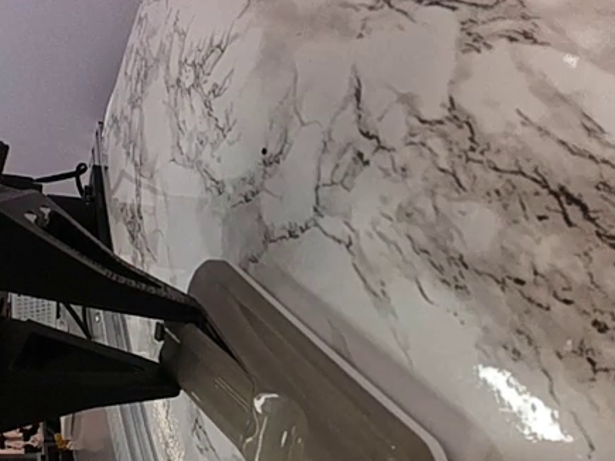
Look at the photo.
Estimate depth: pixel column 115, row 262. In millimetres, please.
160 mm
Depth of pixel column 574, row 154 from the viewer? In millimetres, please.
81 mm
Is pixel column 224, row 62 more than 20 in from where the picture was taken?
Nope
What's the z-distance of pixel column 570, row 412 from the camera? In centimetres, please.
7.4 cm
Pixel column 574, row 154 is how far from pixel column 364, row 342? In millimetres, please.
72 mm
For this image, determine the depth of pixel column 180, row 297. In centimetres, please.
15.6 cm
